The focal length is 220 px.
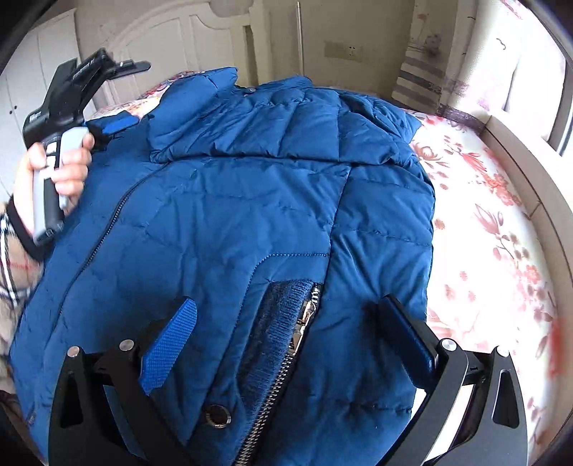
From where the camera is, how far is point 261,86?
13.13 inches

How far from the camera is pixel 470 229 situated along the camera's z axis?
163 millimetres

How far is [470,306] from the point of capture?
12.0 centimetres

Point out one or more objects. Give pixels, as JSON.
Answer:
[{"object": "zipped hem", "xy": [300, 324]}, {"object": "floral-sheeted bed", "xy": [501, 251]}]

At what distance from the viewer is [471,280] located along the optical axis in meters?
0.133

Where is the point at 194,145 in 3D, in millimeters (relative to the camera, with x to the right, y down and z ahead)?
(-104, -101, 213)

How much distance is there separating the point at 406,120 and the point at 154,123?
12.52 inches

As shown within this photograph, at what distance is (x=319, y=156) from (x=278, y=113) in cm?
10.7

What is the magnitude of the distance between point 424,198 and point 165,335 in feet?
0.625

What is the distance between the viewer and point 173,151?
215 millimetres

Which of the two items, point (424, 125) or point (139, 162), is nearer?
point (139, 162)

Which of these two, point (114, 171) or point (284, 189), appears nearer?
point (284, 189)

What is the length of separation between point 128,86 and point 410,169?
6.192 ft

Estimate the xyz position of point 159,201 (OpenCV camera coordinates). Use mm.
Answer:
(-112, -32, 166)

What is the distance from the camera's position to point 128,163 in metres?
0.231

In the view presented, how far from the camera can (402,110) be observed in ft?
0.794

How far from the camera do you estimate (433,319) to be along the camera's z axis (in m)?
0.119

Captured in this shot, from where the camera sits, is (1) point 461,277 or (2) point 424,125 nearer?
(1) point 461,277
